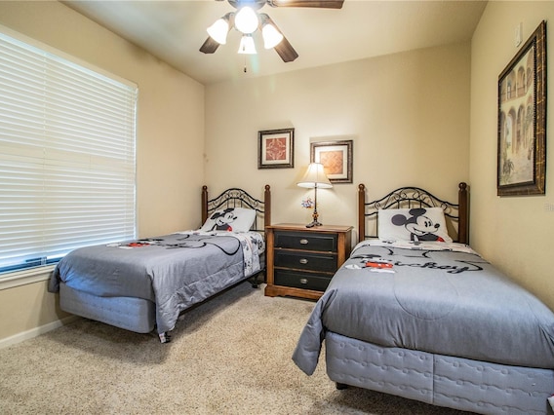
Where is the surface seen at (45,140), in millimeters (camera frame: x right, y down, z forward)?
(-1846, -532, 2166)

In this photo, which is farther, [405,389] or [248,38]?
[248,38]

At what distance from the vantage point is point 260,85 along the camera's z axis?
3690 millimetres

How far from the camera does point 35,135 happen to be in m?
2.10

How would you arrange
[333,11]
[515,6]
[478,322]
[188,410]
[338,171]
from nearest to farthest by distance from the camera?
[478,322] < [188,410] < [515,6] < [333,11] < [338,171]

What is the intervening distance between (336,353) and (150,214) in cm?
259

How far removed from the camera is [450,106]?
2914mm

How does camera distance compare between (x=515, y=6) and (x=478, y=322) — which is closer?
(x=478, y=322)

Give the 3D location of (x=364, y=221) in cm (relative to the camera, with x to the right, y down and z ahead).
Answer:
(98, 16, 318)

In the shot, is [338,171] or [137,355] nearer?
[137,355]

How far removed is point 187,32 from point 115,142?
1.30m

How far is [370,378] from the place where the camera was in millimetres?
1289

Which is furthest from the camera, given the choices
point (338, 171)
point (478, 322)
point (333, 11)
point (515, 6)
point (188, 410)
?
point (338, 171)

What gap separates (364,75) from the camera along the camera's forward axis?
10.5 ft

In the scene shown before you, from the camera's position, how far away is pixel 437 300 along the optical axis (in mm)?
1227

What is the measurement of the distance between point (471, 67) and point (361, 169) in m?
1.42

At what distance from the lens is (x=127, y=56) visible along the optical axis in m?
2.83

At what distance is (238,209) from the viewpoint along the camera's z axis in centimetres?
353

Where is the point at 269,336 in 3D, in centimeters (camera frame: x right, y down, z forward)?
(-6, 98, 211)

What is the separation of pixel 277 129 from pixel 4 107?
2.58m

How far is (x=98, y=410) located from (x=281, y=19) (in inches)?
119

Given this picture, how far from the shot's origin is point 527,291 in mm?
1317

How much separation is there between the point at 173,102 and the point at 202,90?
2.25 feet
